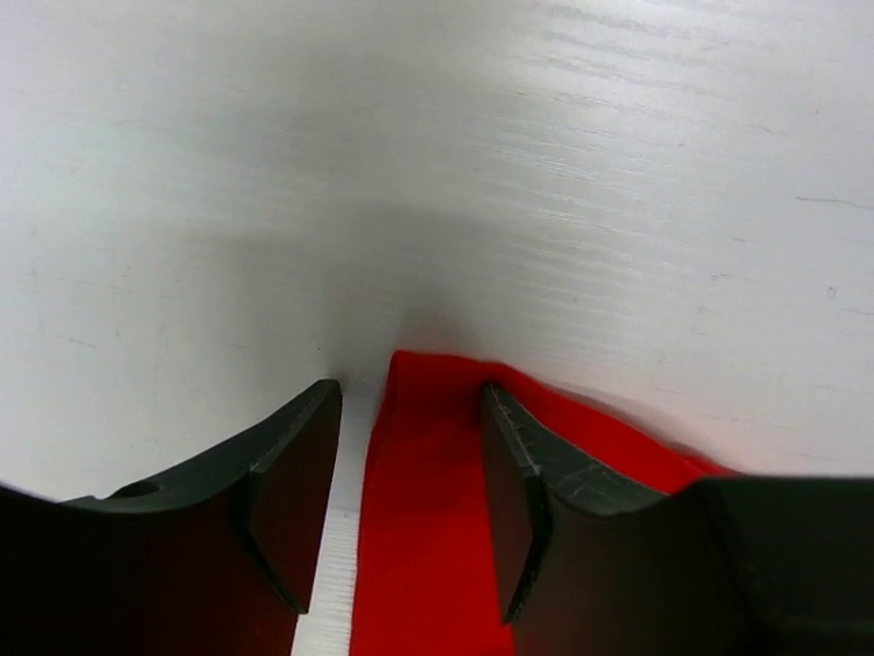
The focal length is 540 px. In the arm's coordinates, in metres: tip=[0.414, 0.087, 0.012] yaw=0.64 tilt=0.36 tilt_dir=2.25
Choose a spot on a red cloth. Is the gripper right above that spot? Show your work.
Red cloth: at (426, 593)
Where the gripper would land: (407, 393)
Offset right in the picture ~ 0.006 m
Offset up in the picture ~ -0.091 m
Picture right, in the arm's axes = (cos(yaw), sin(yaw)) = (cos(0.64), sin(0.64)) = (0.802, 0.597)
Picture up, in the arm's axes = (-sin(yaw), cos(yaw)) = (-0.597, 0.802)
Move = offset right * picture right + offset up * picture up = 0.006 * (0.802, 0.597) + (-0.091) * (-0.597, 0.802) = (0.059, -0.069) m
New position = tip + move = (0.414, 0.087) + (0.059, -0.069) = (0.473, 0.018) m
Distance to move = sqrt(0.059**2 + (-0.069)**2) = 0.091 m
Lined up (within 0.02 m)? 0.091 >= 0.02, so no
